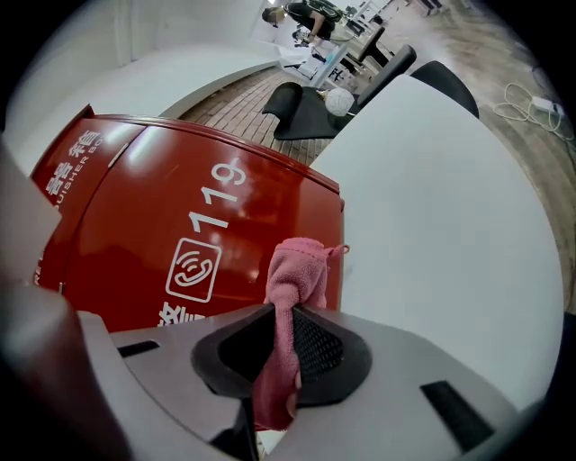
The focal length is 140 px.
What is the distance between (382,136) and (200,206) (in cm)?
27.3

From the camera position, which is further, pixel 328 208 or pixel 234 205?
pixel 328 208

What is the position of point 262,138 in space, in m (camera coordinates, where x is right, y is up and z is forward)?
(-0.142, 0.622, 0.720)

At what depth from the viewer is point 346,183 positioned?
221 millimetres

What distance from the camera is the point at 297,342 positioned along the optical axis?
9.1cm

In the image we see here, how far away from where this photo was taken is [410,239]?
0.107 meters

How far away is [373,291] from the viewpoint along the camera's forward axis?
0.127 meters

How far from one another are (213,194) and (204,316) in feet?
0.352

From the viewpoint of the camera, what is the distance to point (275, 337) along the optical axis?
94 mm

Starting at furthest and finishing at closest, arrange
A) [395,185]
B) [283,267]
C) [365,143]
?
[365,143] → [395,185] → [283,267]

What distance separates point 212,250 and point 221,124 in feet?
3.014

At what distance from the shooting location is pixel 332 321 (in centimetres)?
7.2

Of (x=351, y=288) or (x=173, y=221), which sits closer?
(x=173, y=221)

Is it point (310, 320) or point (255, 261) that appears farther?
point (255, 261)

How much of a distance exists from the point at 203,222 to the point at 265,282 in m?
0.075

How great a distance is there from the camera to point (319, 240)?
6.05 inches

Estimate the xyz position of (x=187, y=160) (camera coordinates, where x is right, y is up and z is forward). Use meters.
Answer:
(-0.103, 0.082, 0.113)

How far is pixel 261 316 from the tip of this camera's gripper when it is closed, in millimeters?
25

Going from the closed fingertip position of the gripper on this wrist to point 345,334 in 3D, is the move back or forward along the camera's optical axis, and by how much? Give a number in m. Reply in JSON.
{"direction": "back", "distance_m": 0.050}

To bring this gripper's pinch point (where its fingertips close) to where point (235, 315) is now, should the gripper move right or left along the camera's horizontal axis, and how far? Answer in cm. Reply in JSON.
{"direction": "left", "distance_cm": 2.6}

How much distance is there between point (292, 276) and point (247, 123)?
101.4 centimetres

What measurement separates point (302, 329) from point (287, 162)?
18.6cm

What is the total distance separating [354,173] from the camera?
0.686 ft

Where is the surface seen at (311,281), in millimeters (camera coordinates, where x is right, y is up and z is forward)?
(21, -33, 103)

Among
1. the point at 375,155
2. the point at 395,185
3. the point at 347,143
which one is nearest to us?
the point at 395,185

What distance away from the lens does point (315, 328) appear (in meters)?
0.071

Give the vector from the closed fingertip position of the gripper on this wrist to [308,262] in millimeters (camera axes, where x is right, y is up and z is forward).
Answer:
(25, 34, -2)
